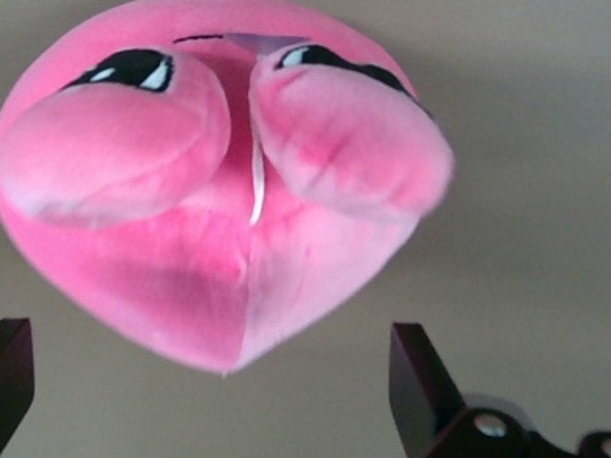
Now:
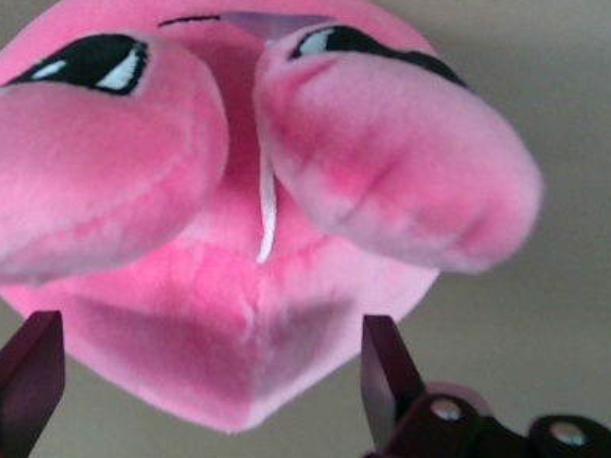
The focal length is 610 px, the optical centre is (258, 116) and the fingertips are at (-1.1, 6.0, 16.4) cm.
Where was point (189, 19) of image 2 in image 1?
[197, 37]
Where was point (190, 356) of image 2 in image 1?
[195, 302]
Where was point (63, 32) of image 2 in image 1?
[95, 46]
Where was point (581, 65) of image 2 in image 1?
[528, 77]
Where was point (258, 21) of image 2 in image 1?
[252, 40]
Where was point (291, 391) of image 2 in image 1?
[275, 332]
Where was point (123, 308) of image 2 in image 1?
[143, 263]
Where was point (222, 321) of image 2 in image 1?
[222, 271]
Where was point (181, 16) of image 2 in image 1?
[191, 35]
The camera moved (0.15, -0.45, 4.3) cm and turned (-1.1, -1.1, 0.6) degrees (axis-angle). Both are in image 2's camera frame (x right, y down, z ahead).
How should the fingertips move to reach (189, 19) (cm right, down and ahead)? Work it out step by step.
Same point in image 1: (197, 37)
Lens distortion: small
Without the rotation = (197, 37) rotated by (1.1, 1.1, -0.6) degrees = (208, 26)
Disparity in x = 208 − 189 = 19 px
Pixels from centre = 208 − 258 = -50 px
Depth = (focal length × move right − pixels from centre × move ahead) ÷ disparity = (610 × 0.15 − (-50) × 4.3) ÷ 19 = (91.5 − (-215)) ÷ 19 = 306.5 ÷ 19 = 16.1 cm
Right of the camera = (x − centre x) × depth ÷ focal length = (189 − 258) × 16.1 ÷ 610 = -1.8 cm
Down from the camera = (y − centre y) × depth ÷ focal length = (19 − 116) × 16.1 ÷ 610 = -2.6 cm
Offset = (right, down, depth) − fingertips = (-1.8, -2.6, 16.1) − (-1.1, 6.0, 16.4) = (-0.7, -8.6, -0.3) cm
Between the fingers? no
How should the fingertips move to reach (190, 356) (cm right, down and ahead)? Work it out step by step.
Same point in image 1: (195, 302)
Lens distortion: small
Without the rotation = (195, 302) rotated by (1.1, 1.1, -0.6) degrees = (209, 290)
Disparity in y = 290 − 356 = -66 px
Pixels from centre = 290 − 116 = 174 px
Depth = (focal length × move down − pixels from centre × move ahead) ÷ disparity = (610 × (-0.45) − 174 × 4.3) ÷ (-66) = (-274.5 − 748.2) ÷ (-66) = -1022.7 ÷ (-66) = 15.5 cm
Right of the camera = (x − centre x) × depth ÷ focal length = (190 − 258) × 15.5 ÷ 610 = -1.7 cm
Down from the camera = (y − centre y) × depth ÷ focal length = (356 − 116) × 15.5 ÷ 610 = 6.1 cm
Offset = (right, down, depth) − fingertips = (-1.7, 6.1, 15.5) − (-1.1, 6.0, 16.4) = (-0.6, 0.1, -0.9) cm
Between the fingers? yes
